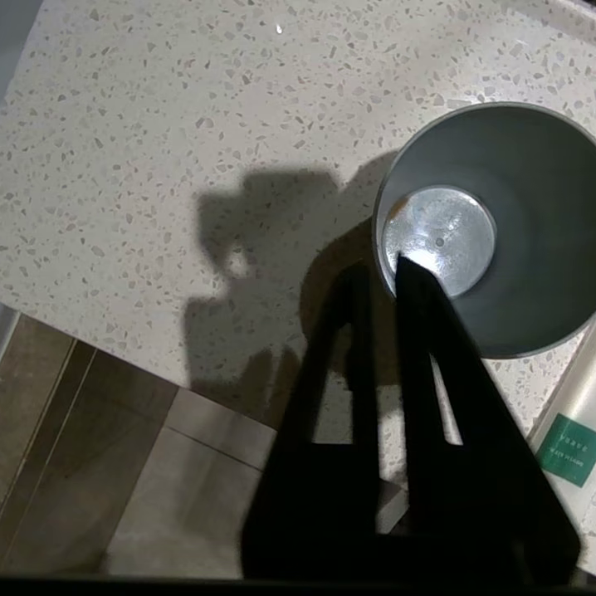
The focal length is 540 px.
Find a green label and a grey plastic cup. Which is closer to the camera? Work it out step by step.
Green label: pixel (572, 445), depth ≈ 26.5 cm
Grey plastic cup: pixel (509, 152), depth ≈ 19.2 cm
Compare the depths: 19.2 < 26.5
Answer: grey plastic cup
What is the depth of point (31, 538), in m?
0.693
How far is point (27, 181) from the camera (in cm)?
27.0
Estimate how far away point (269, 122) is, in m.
0.267
